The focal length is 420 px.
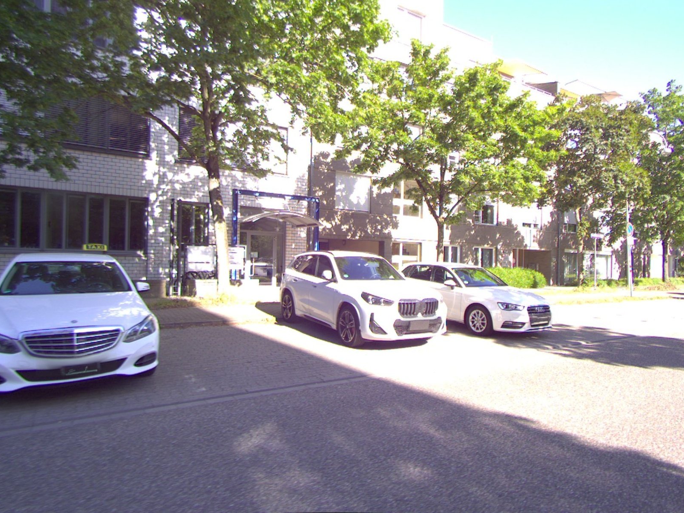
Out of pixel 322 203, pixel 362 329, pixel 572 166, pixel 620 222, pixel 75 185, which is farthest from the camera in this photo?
pixel 620 222

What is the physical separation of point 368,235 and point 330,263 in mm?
12939

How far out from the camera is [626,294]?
18321 millimetres

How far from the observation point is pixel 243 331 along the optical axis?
8.00 metres

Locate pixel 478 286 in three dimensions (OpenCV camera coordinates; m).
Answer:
(2.87, 0.60, 8.93)

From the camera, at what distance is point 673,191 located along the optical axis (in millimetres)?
26656

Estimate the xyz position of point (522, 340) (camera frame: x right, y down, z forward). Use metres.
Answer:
(3.46, 1.54, 8.10)

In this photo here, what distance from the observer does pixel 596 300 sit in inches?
633

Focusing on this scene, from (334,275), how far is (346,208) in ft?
41.1

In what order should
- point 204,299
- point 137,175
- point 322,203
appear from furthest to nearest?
1. point 322,203
2. point 137,175
3. point 204,299

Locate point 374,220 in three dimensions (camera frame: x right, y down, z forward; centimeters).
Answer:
(162, -171, 2104)

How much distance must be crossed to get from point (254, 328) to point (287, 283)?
1513mm

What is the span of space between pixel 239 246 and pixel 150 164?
4.74 metres

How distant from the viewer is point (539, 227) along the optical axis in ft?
92.3

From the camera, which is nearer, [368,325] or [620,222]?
[368,325]

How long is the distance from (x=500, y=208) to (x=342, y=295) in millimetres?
21485

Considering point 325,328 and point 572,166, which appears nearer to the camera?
point 325,328

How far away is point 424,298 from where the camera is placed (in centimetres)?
713

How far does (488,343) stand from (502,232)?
788 inches

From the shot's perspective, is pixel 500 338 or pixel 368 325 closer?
pixel 368 325

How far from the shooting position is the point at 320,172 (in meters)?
19.5

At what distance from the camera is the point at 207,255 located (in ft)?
46.2

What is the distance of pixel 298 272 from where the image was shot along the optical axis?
358 inches
